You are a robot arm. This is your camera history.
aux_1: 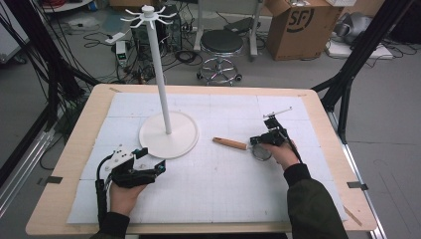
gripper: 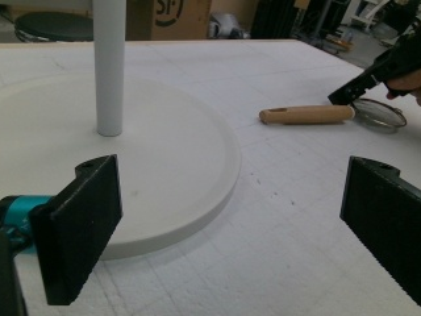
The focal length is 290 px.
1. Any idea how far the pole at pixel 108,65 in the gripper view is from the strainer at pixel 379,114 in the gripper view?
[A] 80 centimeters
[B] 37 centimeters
[B]
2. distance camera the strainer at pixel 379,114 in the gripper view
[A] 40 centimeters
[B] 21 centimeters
[A]
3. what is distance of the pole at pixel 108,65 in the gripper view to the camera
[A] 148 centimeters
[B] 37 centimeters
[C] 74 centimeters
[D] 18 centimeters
[D]
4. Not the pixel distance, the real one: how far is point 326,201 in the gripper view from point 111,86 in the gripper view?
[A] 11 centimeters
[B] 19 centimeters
[B]
